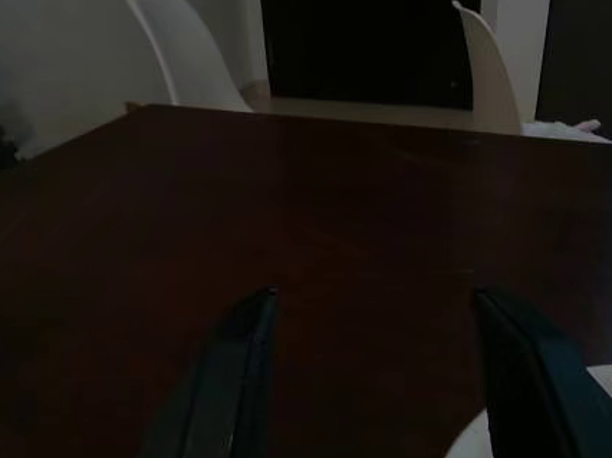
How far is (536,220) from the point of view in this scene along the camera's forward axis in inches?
14.28

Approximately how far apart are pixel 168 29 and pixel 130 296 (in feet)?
2.921

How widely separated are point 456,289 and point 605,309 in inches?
2.78

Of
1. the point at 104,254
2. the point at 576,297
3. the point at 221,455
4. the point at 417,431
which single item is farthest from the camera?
the point at 104,254

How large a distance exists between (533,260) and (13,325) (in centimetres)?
27.7

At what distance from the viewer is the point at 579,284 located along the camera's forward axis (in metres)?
0.300

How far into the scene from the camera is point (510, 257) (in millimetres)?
327

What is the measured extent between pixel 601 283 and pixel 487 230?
74mm

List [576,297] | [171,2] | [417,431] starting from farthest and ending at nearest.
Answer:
[171,2], [576,297], [417,431]

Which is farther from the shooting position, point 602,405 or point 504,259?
point 504,259

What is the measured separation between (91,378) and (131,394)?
2.4 cm

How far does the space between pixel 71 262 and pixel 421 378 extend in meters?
0.225

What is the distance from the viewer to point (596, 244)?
333 millimetres

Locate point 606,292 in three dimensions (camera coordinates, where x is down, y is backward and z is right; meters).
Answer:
(0.032, -0.293, 0.151)

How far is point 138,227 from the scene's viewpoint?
1.295ft

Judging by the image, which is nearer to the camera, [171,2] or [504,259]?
[504,259]

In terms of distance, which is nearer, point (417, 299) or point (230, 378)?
point (230, 378)

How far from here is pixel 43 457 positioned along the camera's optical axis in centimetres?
22.3

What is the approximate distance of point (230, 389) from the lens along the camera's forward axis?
2.95 inches

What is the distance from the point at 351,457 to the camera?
0.697 ft

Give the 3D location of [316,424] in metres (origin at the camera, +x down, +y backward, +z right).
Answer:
(0.076, -0.227, 0.004)

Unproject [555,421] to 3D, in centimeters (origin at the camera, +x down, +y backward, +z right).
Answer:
(2.4, -7.2, 3.1)

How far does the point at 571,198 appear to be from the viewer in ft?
1.265
